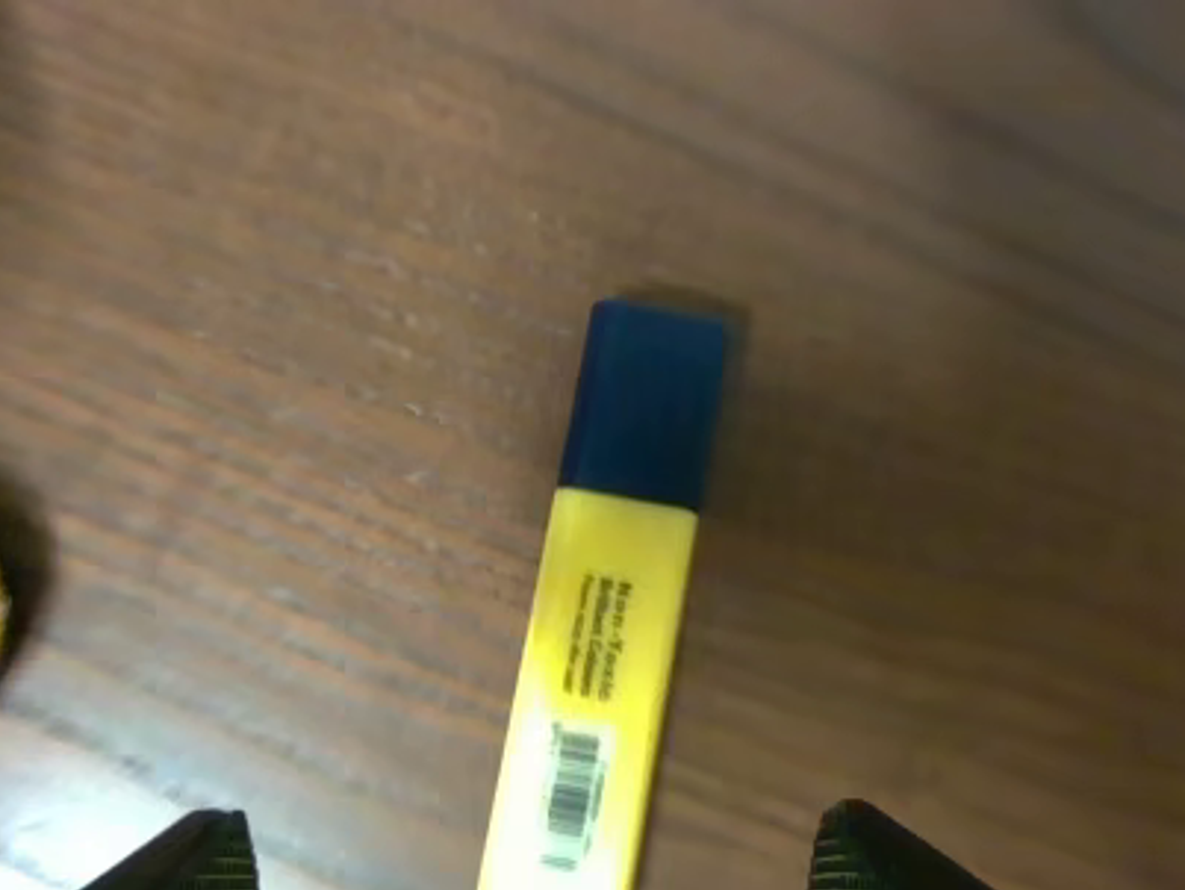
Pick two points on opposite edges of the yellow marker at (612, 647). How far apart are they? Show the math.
Physical span ≈ 2.4 cm
Edge pixels: (530, 632), (669, 658)
Apparent span = √((669 - 530)² + (658 - 632)²) = 141 px
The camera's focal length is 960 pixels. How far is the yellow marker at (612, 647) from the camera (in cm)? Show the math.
Depth = focal length × physical span / apparent span = 960 × 2.4 / 141 = 16.3 cm
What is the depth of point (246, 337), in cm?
17.8
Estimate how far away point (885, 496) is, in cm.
17.8
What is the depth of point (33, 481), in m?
0.17
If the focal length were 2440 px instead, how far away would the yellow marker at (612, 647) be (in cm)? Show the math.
Depth = focal length × physical span / apparent span = 2440 × 2.4 / 141 = 41.5 cm
